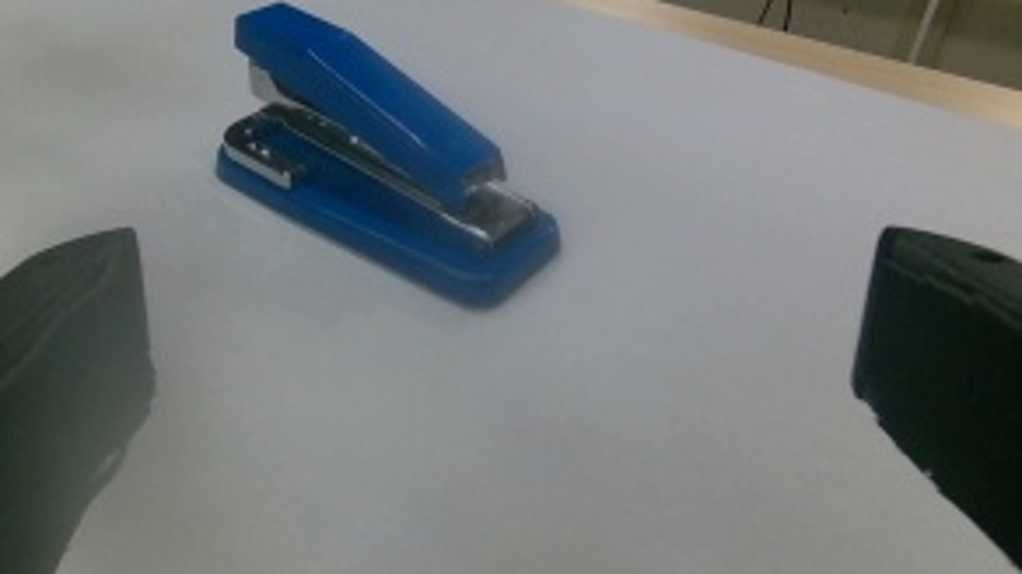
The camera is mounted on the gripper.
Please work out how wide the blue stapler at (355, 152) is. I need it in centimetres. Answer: Around 5.7 centimetres.
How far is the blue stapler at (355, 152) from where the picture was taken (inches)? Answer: Around 10.5 inches.
